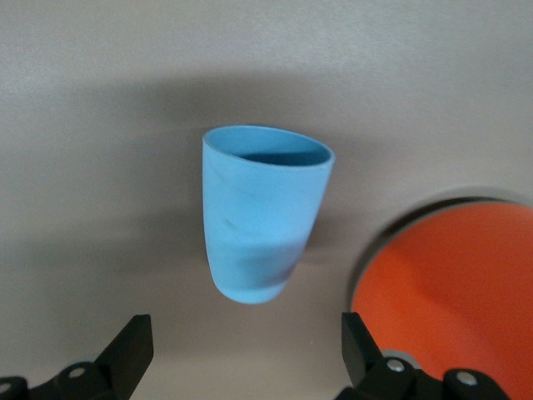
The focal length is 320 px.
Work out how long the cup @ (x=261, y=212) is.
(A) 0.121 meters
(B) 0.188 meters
(A)
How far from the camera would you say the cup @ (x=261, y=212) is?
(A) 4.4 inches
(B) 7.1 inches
(B)
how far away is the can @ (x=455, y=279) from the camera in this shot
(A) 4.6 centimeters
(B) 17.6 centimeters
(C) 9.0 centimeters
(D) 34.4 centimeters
(B)
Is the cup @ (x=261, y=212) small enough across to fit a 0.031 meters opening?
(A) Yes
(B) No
(B)
